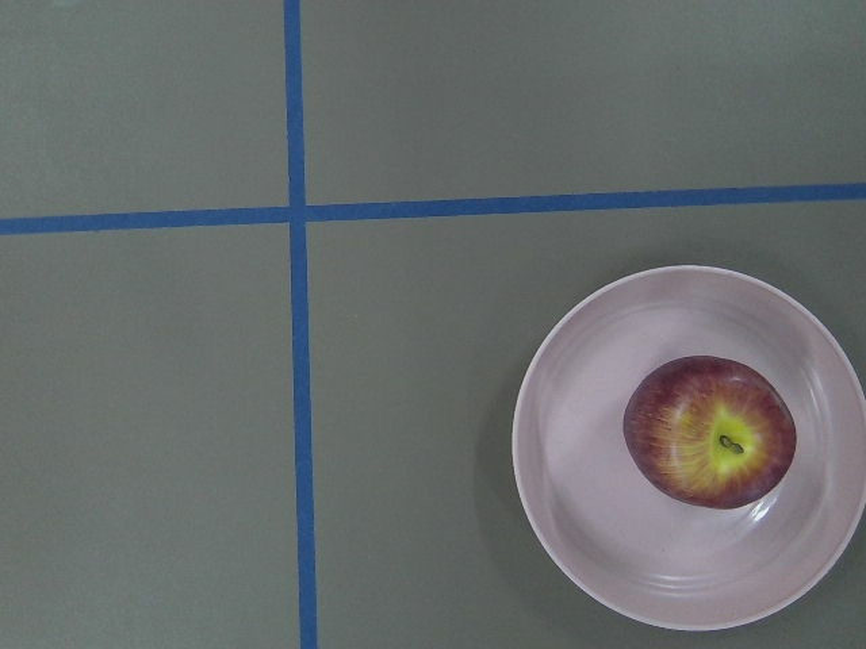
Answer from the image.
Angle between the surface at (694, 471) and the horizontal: 10°
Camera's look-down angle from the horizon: 86°
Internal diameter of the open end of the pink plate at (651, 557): 19.3 centimeters
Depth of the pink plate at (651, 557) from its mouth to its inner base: 2.1 centimeters
